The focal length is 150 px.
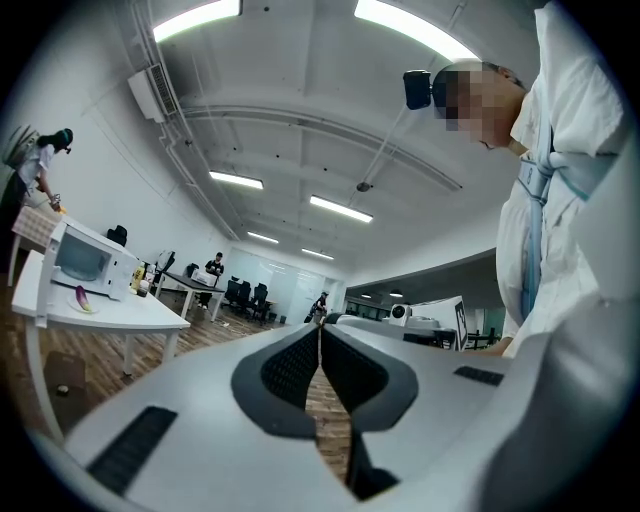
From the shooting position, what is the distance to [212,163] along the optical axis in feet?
10.288

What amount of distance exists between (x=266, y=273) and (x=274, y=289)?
684 millimetres

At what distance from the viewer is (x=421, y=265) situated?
106.85 inches

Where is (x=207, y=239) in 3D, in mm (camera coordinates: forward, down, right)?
(4468, -471, -3853)

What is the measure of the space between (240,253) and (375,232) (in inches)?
197.31

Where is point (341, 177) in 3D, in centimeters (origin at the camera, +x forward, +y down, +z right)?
(291.4, -157.0, 44.3)

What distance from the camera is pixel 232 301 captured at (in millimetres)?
4767

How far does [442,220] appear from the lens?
2381 mm

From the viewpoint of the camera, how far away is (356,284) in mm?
5452

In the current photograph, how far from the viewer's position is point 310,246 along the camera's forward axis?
6063 mm

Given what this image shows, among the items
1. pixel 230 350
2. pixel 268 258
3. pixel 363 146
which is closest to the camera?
pixel 230 350

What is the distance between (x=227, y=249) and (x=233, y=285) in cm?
154.7

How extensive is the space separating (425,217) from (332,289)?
4162 mm

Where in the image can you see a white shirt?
[566,146]

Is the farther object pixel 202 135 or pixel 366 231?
pixel 366 231

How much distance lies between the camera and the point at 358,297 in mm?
6103

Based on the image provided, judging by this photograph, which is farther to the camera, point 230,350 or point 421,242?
point 421,242

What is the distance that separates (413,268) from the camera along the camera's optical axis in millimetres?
2923
